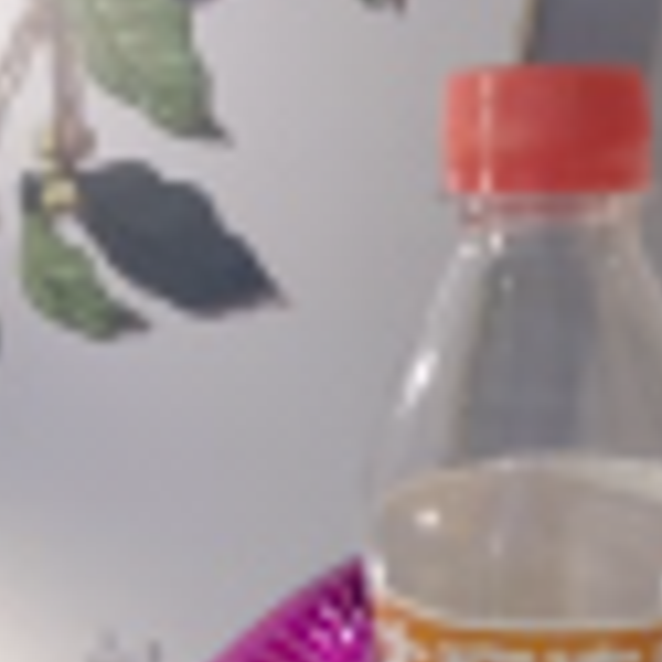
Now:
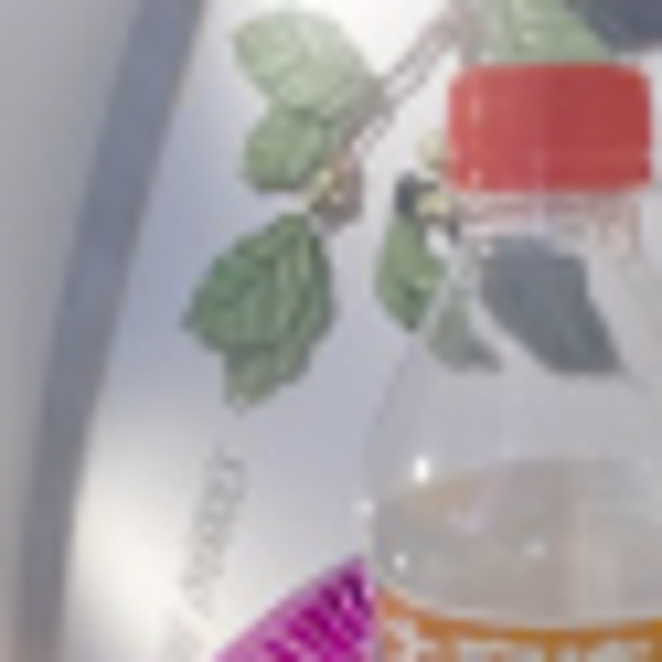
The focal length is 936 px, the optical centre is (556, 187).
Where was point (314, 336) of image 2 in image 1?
out of view
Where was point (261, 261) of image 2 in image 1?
out of view
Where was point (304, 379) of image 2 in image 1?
out of view
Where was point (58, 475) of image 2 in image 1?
out of view
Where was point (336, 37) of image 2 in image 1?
out of view
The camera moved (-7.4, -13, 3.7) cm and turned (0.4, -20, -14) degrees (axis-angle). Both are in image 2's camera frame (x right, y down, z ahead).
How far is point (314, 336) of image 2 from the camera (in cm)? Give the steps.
Match in image 1: out of view, so can't triangulate
Depth ~ 149.8 cm
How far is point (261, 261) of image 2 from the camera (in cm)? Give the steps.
Match in image 1: out of view, so can't triangulate
Depth ~ 154.0 cm
